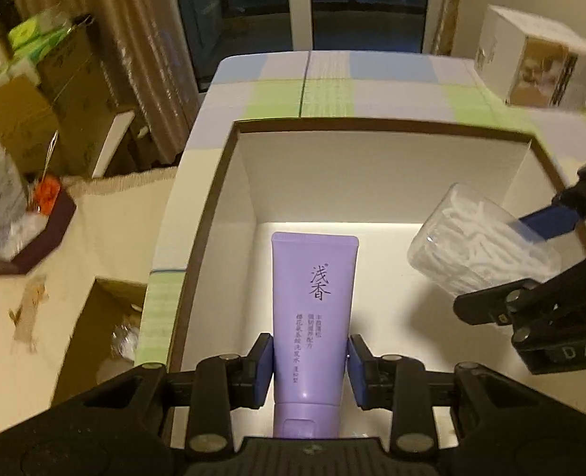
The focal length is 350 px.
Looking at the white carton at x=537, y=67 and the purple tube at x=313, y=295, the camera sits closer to the purple tube.
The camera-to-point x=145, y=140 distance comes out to 1237 millimeters.
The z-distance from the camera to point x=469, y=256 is 144 millimeters.
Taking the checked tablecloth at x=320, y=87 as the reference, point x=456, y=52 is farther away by 688 millimeters.
